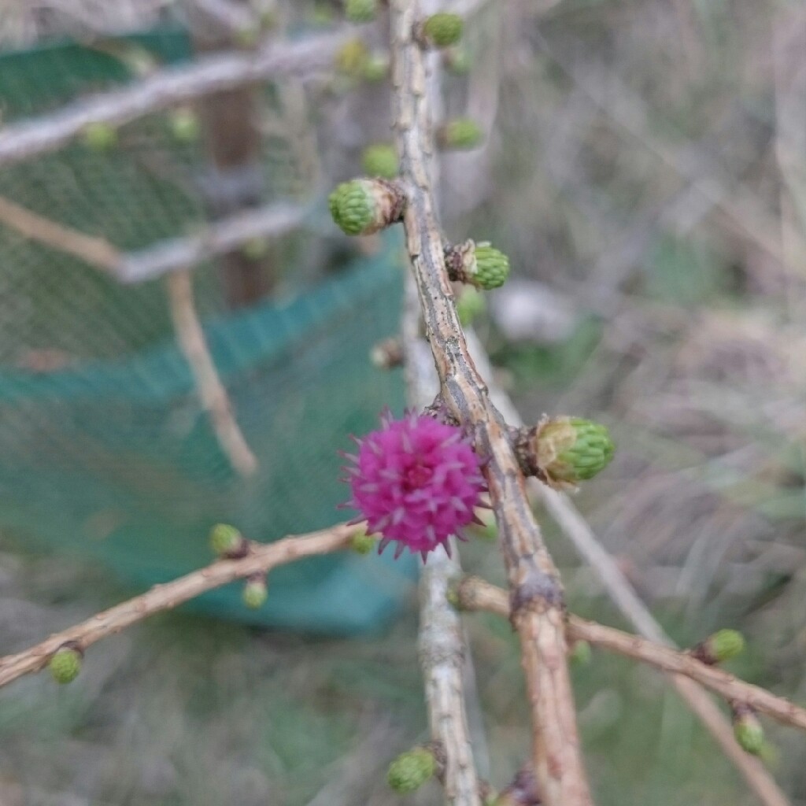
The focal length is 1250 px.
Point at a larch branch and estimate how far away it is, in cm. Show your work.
Location: (206, 374)
Opposite edges: (171, 274), (245, 475)
Apparent size = sqrt((245 - 171)**2 + (475 - 274)**2) = 214 px
Real size ~ 3.5 cm
Distance from the camera = focal length * real size / apparent size = 1250 * 3.5 / 214 = 20.4 cm
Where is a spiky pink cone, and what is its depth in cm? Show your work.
Location: (415, 482)
Opposite edges: (389, 414), (432, 549)
Apparent size = sqrt((432 - 389)**2 + (549 - 414)**2) = 142 px
Real size ~ 1.2 cm
Distance from the camera = focal length * real size / apparent size = 1250 * 1.2 / 142 = 10.6 cm
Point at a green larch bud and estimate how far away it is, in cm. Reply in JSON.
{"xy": [564, 450], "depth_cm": 10.7}
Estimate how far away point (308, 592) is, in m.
0.28
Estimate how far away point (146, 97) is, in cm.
18.8
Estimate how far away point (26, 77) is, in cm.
22.2
